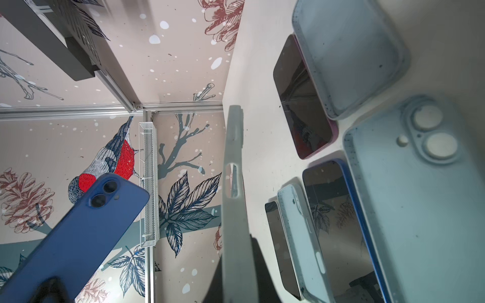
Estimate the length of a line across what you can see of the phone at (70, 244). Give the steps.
Real size: about 6.6 cm
Edge pixels: (52, 229), (98, 267)
Apparent size = sqrt((98 - 52)^2 + (267 - 229)^2) = 60 px
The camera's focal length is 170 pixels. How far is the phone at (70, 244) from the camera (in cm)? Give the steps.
Depth = focal length * real size / apparent size = 170 * 6.6 / 60 = 18.7 cm
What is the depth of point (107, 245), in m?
0.214
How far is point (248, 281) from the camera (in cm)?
6.3
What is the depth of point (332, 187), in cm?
18.1
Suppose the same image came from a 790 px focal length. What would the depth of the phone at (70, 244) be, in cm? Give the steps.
Depth = focal length * real size / apparent size = 790 * 6.6 / 60 = 86.9 cm
